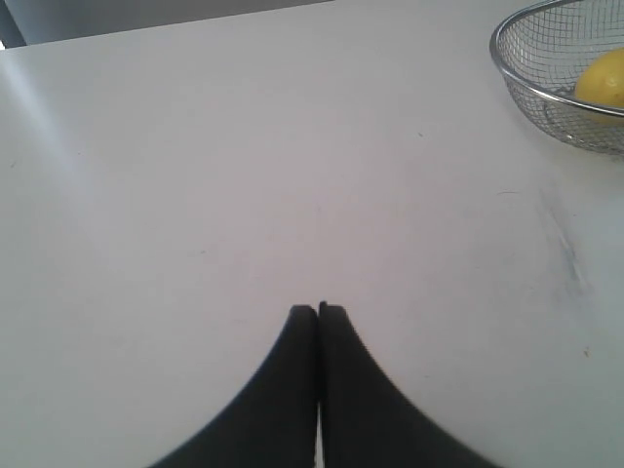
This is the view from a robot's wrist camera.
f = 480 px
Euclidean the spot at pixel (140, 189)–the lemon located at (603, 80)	355 millimetres.
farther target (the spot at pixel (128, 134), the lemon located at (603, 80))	The spot at pixel (128, 134).
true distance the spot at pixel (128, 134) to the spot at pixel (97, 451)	298 millimetres.
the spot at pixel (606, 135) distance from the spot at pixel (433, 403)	221 millimetres.
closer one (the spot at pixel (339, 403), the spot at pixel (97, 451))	The spot at pixel (339, 403).
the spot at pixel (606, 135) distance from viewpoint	324 millimetres.
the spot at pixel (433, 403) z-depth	229 millimetres.
